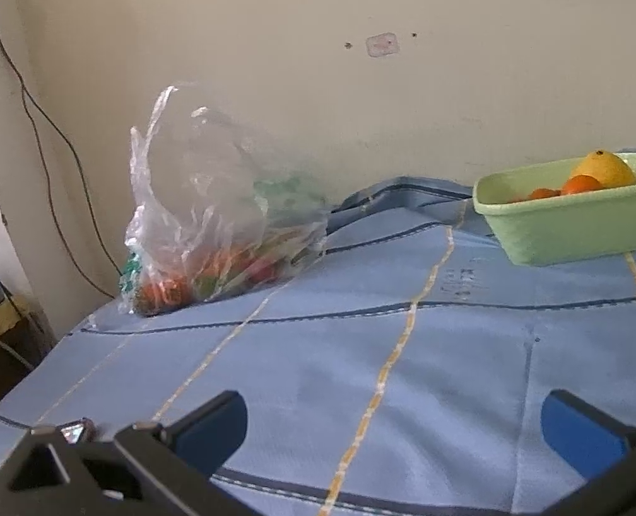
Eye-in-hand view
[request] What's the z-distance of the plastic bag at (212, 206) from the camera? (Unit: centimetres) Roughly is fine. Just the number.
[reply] 48
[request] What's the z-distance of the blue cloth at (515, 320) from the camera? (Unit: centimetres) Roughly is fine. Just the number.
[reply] 26
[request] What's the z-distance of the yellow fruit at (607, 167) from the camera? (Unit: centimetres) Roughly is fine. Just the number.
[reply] 35
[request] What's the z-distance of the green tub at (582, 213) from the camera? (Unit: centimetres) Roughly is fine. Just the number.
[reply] 28
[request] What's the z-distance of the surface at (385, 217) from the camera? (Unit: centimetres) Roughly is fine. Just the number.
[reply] 51
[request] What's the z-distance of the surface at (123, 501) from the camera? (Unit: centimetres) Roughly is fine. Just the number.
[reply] 6
